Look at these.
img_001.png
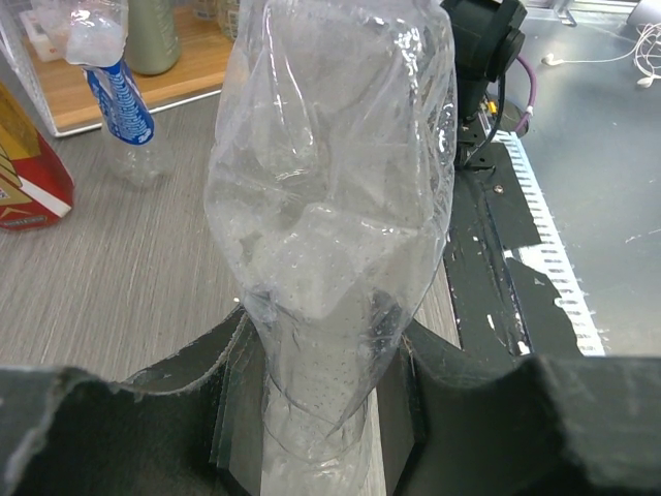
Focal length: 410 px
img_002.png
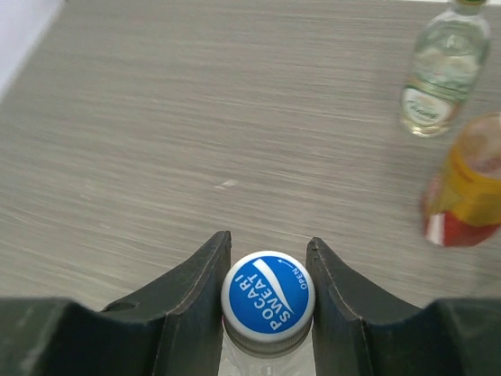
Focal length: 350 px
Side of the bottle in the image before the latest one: left.
